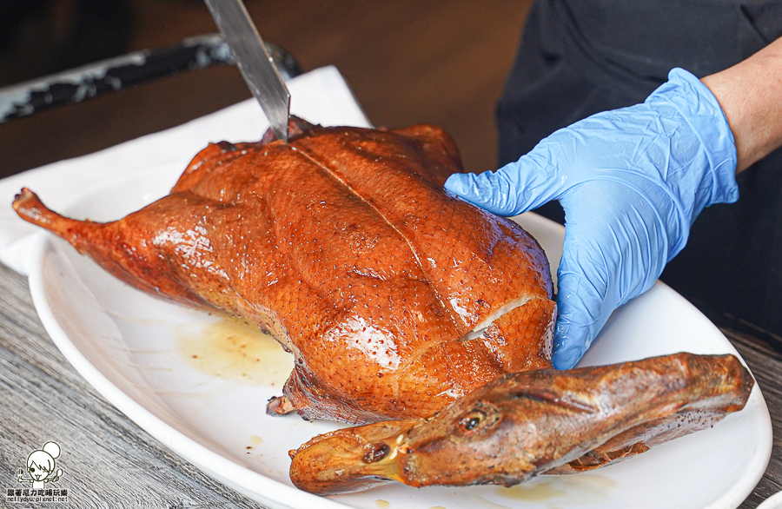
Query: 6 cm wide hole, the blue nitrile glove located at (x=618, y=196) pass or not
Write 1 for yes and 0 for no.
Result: 0
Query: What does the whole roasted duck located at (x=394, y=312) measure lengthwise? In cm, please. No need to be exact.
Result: 35 cm
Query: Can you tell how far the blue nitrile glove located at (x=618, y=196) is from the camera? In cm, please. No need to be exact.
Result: 57 cm
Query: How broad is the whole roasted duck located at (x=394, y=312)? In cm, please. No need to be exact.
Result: 18 cm
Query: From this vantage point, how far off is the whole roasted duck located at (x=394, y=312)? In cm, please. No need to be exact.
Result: 51 cm
